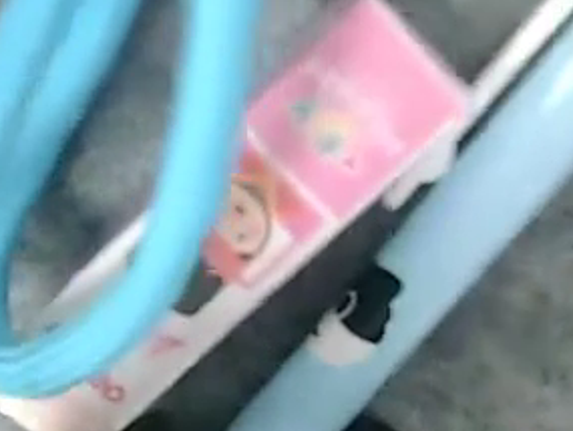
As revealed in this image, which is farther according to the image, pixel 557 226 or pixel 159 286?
pixel 557 226

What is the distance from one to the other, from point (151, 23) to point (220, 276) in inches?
1.15

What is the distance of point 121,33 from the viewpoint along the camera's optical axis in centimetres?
9.5

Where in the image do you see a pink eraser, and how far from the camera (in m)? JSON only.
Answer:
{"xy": [342, 121], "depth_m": 0.089}

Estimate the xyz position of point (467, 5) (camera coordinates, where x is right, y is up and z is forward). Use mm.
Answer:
(19, 22, 102)

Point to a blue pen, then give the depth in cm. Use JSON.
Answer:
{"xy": [553, 121], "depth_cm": 9.7}

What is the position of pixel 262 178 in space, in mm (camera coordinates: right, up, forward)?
(-2, 4, 91)

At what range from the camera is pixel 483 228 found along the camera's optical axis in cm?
10.0

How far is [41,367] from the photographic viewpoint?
8.8 centimetres

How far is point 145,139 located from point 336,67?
0.091ft

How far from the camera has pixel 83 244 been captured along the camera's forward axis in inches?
4.29

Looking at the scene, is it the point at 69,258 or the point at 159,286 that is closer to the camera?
the point at 159,286

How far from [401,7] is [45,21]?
0.133ft

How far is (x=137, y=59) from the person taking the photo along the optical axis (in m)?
0.102

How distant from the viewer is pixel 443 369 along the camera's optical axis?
11.5cm

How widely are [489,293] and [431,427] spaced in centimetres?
2.0

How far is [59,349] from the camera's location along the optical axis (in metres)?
0.086

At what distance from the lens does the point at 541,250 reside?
0.111 meters
